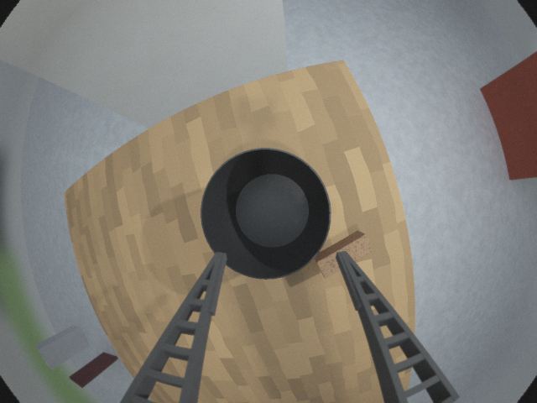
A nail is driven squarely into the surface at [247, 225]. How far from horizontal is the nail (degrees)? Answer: 90
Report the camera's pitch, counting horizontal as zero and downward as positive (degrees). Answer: 83
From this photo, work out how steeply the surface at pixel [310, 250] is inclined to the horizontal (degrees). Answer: 87
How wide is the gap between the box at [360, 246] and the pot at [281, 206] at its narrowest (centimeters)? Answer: 2.3
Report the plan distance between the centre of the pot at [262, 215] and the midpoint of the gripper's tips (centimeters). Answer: 2.8
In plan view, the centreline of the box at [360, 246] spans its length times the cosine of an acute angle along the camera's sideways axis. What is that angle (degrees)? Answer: 29
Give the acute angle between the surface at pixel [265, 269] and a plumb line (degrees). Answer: 3
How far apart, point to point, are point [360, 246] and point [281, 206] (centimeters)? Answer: 10.1
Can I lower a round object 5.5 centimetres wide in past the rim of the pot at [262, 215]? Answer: yes
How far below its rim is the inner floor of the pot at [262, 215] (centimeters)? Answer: 7.0
